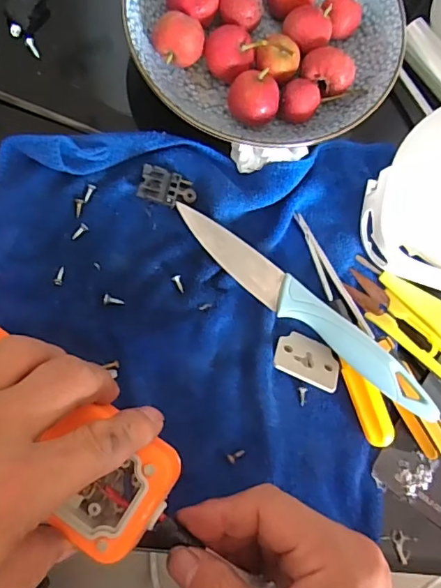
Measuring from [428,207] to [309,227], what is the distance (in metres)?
0.074

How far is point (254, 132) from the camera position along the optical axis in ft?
1.068

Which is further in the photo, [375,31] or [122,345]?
[375,31]

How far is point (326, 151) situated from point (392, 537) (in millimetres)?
249

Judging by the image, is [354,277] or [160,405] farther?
[354,277]

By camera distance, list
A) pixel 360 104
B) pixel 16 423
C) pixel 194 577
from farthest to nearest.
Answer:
pixel 360 104
pixel 194 577
pixel 16 423

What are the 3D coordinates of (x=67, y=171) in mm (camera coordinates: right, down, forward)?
(-95, -76, 300)

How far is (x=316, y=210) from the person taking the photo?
0.329 m

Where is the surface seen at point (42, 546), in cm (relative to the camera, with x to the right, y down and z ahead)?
(-7.5, 10.6, 19.9)

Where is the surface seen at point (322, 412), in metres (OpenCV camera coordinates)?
(0.063, 0.074, 0.307)

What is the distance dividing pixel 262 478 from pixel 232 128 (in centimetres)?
22.0

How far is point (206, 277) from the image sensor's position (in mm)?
308

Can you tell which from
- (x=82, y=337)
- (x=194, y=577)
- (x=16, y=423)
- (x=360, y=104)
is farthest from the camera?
(x=360, y=104)

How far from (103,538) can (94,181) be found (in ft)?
0.683

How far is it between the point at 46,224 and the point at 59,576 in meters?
0.597

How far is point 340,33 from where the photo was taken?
0.333 meters

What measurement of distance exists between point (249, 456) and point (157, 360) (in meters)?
0.080

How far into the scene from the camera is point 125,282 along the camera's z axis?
302 mm

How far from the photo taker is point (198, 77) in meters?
0.331

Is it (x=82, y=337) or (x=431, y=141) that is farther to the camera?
(x=431, y=141)

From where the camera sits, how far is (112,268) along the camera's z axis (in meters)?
0.302

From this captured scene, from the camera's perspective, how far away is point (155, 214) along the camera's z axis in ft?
1.030

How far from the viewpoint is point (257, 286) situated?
0.993 ft
